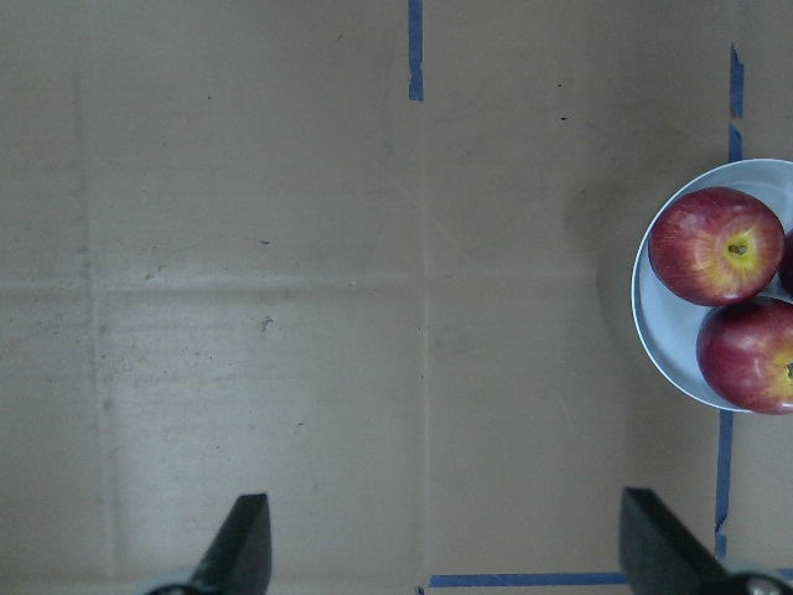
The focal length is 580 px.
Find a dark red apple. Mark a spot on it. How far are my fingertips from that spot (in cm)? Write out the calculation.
Where the fingertips would meet: at (441, 506), depth ≈ 16.0 cm
Dark red apple: at (716, 241), depth ≈ 36.1 cm
Forward = object depth − fingertip depth = 36.1 − 16.0 = 20.1 cm
Right of the fingertips ≈ 18.8 cm
Down from the fingertips ≈ -9.4 cm
Straight-line distance = √(forward² + right² + down²) = √(20.1² + 18.8² + (-9.4)²) = 29.1 cm
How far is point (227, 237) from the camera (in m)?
0.433
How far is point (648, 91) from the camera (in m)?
0.422
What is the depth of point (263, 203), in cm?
43.1
